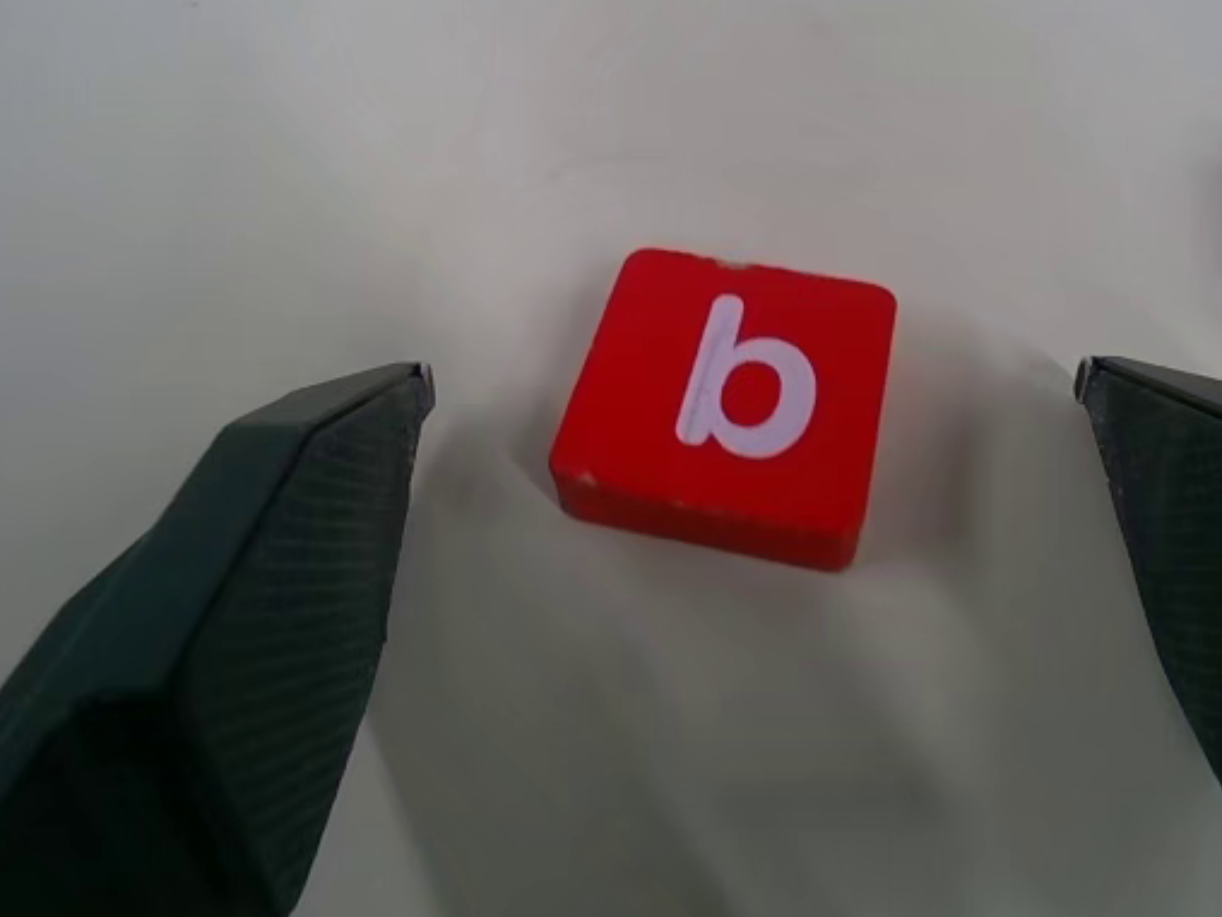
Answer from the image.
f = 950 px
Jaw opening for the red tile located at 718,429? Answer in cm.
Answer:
It's about 3.1 centimeters across.
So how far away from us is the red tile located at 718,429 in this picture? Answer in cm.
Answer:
I'd estimate 9.5 centimeters.
